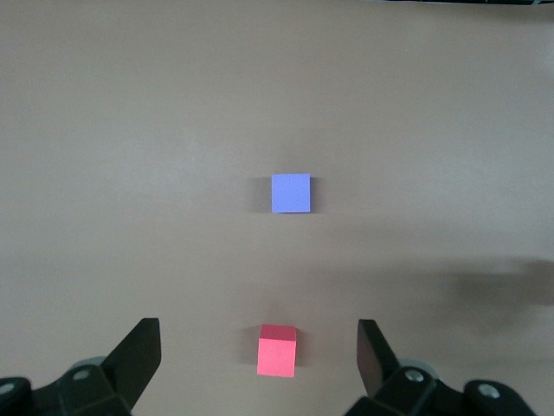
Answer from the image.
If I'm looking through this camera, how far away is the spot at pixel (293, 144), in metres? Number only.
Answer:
0.586
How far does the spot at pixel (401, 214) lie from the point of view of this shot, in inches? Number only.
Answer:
23.2
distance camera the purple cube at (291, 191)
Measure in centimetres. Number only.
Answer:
53.3
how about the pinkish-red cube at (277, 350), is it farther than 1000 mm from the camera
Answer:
No.
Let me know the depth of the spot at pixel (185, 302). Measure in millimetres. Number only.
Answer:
603
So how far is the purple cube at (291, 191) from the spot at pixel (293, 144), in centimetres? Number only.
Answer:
10.1
